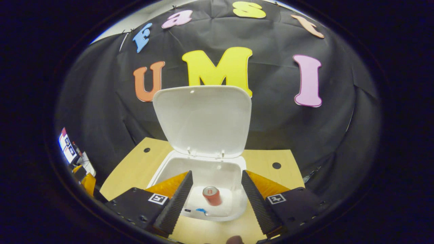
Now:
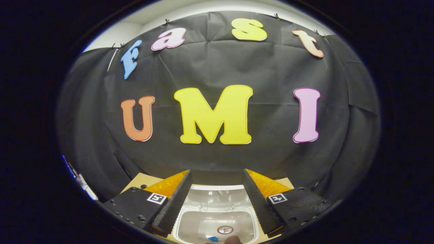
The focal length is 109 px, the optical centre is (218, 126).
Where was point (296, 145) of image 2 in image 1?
[299, 107]
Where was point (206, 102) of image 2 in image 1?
[210, 60]
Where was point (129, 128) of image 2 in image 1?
[140, 91]
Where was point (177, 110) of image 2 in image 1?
[184, 69]
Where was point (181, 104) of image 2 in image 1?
[187, 63]
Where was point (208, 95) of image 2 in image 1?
[212, 55]
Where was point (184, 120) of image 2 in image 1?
[190, 76]
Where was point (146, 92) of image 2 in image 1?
[157, 59]
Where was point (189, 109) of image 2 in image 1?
[195, 67]
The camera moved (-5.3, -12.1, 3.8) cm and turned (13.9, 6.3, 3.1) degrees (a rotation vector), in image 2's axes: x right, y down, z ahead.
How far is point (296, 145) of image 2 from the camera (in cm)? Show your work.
Same point in image 1: (299, 107)
Lens distortion: too large to triangulate
Depth by eye ≈ 43.8 cm
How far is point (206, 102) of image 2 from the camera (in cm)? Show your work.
Same point in image 1: (210, 60)
Lens distortion: too large to triangulate
Depth by eye ≈ 45.8 cm
